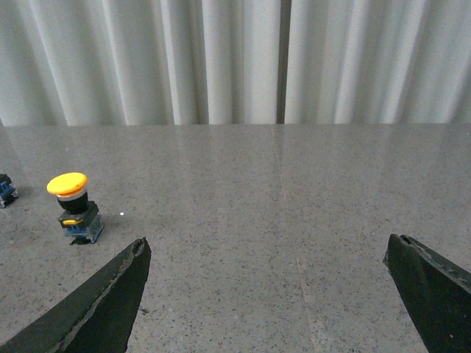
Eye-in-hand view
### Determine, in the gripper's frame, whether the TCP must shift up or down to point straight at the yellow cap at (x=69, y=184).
In the gripper's frame, the vertical direction toward the yellow cap at (x=69, y=184) is down.

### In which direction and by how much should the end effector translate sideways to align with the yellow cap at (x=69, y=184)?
The sideways correction needed to align the end effector with the yellow cap at (x=69, y=184) is 186 millimeters to the left.

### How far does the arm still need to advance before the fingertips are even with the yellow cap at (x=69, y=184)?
The yellow cap at (x=69, y=184) lies ahead of the gripper tips, along the gripper axis, by 190 millimeters.

